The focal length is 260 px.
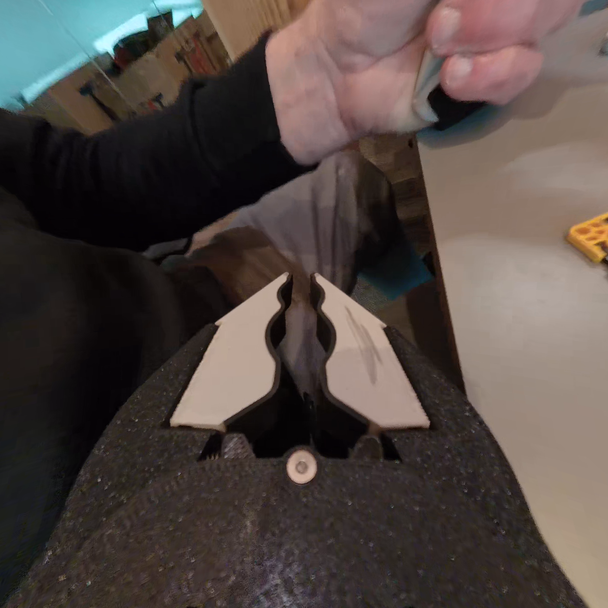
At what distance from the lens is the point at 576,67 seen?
131 mm

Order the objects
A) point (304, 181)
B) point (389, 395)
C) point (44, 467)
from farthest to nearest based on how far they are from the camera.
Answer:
point (304, 181) > point (44, 467) > point (389, 395)

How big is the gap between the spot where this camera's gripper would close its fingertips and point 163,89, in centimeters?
288.3

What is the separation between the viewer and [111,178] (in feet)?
0.723

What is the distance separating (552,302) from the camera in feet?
0.280

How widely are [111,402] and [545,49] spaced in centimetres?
31.4

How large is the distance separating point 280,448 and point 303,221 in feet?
0.842

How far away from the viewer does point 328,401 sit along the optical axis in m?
0.071

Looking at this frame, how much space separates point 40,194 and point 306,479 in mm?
304

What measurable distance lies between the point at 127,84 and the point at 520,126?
306.6 cm

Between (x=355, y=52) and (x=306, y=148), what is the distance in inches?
2.25

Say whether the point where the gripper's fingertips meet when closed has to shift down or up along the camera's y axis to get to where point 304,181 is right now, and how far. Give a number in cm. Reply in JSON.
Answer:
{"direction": "up", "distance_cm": 14.8}

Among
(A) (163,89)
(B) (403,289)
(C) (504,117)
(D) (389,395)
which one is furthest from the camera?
(A) (163,89)

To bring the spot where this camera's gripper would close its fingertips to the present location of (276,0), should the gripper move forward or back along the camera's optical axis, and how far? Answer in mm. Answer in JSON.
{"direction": "forward", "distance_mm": 290}

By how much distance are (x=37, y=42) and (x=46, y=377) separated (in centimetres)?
229.8

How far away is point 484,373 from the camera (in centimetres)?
8.3

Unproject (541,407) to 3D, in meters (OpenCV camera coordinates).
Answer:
(0.068, 0.030, 0.074)

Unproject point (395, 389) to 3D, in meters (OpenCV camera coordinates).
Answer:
(0.026, 0.024, 0.072)

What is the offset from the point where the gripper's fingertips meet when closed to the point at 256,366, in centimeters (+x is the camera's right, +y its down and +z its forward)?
(-1.5, 3.4, -7.4)

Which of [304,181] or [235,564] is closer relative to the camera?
[235,564]

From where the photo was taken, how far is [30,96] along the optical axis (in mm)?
1610

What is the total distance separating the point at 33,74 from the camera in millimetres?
1423

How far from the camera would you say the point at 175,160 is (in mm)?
198

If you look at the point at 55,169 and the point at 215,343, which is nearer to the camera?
the point at 215,343

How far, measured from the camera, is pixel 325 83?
147 millimetres

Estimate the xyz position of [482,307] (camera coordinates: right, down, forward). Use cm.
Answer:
(6.6, 0.1, 9.4)

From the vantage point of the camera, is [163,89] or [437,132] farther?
[163,89]
